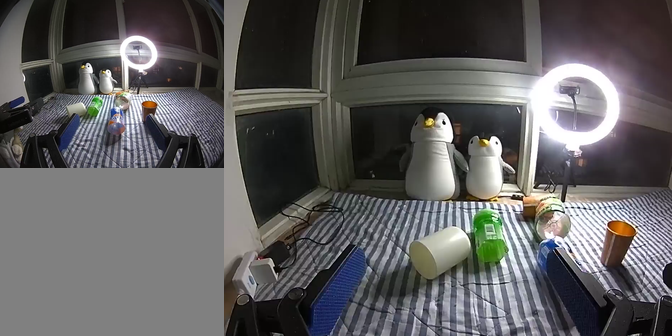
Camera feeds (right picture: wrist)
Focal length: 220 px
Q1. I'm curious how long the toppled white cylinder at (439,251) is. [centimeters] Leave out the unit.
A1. 12.0

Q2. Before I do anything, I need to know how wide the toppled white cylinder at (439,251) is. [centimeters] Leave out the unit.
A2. 7.3

